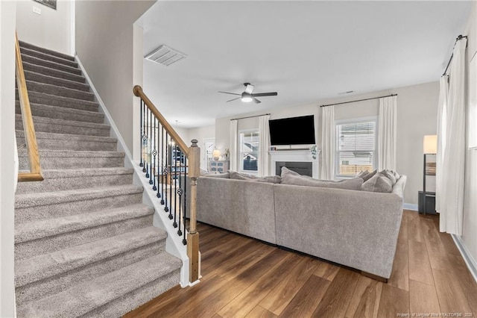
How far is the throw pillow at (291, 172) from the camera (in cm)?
273.0
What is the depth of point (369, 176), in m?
2.744
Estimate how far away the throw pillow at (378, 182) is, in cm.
202.5
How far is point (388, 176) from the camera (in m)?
2.830
